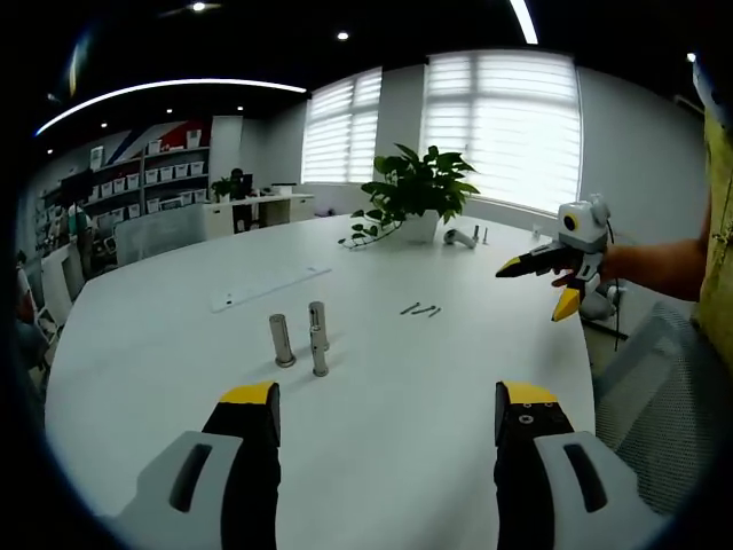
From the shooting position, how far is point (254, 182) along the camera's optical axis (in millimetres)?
4517

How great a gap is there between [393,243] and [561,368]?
662 mm

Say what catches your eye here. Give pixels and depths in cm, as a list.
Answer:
- pins [318,353]: 25.2 cm

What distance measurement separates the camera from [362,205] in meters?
3.146

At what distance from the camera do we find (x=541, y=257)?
0.316m

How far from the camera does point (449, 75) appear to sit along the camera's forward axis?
6.261ft

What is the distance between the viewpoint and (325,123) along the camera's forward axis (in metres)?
3.245

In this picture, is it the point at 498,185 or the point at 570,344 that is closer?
the point at 570,344

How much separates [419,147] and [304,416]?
9.091 feet

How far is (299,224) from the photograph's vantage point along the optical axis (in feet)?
3.561

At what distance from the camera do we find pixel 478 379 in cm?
26.3

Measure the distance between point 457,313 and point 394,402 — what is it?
0.230m

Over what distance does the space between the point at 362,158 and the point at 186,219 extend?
272.9 centimetres

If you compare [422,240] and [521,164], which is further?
[521,164]

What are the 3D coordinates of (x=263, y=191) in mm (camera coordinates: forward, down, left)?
(3174, -1320, 1822)

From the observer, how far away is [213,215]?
2.130m

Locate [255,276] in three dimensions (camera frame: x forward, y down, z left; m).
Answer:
(0.498, -0.005, 0.293)

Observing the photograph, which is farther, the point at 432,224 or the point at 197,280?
the point at 432,224
